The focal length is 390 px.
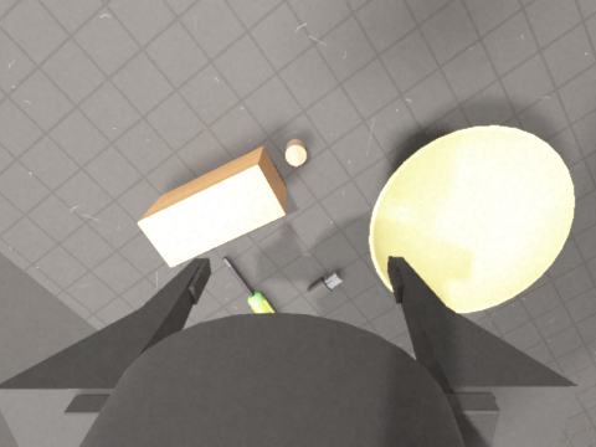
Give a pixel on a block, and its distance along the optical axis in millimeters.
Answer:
(216, 207), 302 millimeters

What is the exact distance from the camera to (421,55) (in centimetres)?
31.2

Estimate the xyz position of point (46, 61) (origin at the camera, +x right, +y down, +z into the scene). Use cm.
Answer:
(-19.7, -12.8, 31.4)

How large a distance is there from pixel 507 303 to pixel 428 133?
219mm

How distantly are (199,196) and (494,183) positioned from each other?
0.266 metres

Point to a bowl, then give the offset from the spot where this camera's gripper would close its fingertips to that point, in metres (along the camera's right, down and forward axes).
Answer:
[476, 215], offset (0.173, -0.026, 0.195)

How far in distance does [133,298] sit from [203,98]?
219 millimetres

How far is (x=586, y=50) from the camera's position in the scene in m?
0.310

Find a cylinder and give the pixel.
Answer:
(296, 152)

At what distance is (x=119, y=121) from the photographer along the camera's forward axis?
13.12 inches

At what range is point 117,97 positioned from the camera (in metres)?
0.325

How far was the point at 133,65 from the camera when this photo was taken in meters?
0.315

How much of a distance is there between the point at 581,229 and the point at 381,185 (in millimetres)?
215

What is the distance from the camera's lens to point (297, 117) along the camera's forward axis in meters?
0.332

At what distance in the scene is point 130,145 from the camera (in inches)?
13.47

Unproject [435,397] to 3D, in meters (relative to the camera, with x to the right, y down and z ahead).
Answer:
(0.027, 0.034, 0.073)

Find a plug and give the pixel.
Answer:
(324, 286)

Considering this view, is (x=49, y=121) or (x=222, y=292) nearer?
(x=49, y=121)

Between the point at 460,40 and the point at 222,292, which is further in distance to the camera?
the point at 222,292

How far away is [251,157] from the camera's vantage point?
1.063 feet

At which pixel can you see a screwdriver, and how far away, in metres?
[253, 296], 0.395 metres
